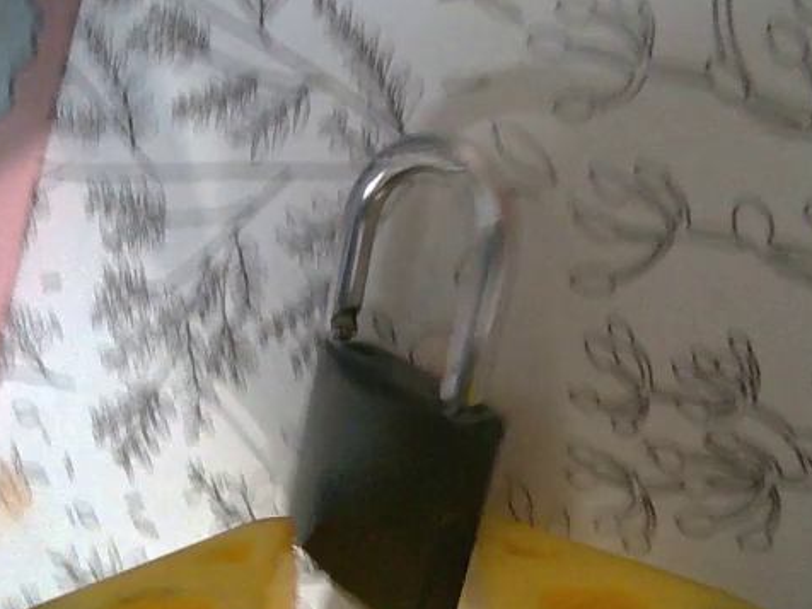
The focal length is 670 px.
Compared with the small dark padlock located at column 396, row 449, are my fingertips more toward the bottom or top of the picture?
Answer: bottom
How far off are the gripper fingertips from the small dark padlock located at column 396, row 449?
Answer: 1.8 cm
